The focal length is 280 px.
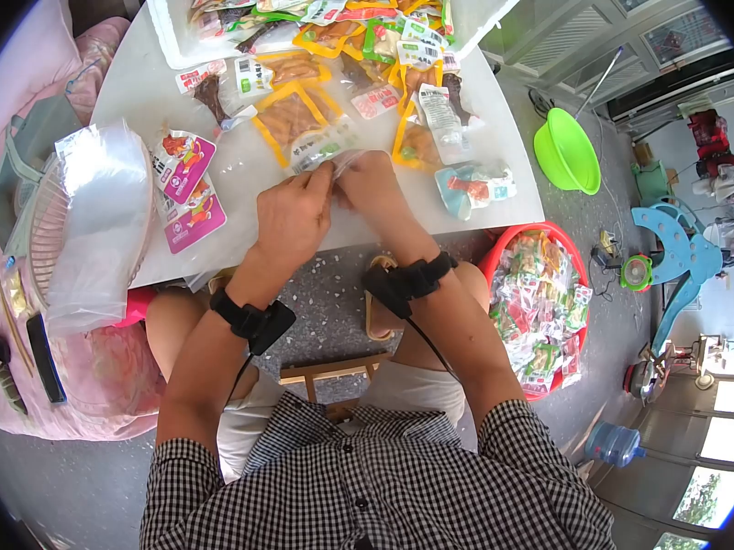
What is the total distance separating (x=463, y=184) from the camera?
38.1 centimetres

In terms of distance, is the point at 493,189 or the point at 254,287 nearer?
the point at 254,287

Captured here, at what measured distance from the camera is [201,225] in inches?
11.11

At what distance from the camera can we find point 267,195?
26.2 centimetres

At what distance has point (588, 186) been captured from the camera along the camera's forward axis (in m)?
1.065

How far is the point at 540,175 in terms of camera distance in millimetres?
1114

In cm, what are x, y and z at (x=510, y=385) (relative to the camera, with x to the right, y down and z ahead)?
(16.7, 13.0, 28.0)

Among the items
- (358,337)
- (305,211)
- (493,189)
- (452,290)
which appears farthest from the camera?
(358,337)

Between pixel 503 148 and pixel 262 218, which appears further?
pixel 503 148

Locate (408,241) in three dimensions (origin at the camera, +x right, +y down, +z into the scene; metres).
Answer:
(0.042, -0.034, 0.281)

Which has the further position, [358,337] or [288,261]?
[358,337]

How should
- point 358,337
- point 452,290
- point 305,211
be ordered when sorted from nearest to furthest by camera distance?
point 305,211 → point 452,290 → point 358,337

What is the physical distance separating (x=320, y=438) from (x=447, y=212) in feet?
1.275

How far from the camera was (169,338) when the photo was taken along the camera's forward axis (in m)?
0.278

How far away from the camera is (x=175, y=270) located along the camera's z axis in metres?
0.277

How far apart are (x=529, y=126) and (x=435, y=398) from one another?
144.4 cm

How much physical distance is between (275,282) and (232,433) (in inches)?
9.28

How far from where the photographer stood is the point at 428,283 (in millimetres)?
286

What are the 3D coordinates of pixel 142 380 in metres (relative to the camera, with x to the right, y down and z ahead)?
(-0.433, 0.202, 0.382)

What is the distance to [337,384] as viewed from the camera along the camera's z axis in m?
0.796

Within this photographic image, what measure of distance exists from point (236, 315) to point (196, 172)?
6.98 inches

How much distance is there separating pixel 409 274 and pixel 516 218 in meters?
0.278

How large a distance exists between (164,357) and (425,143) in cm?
46.4
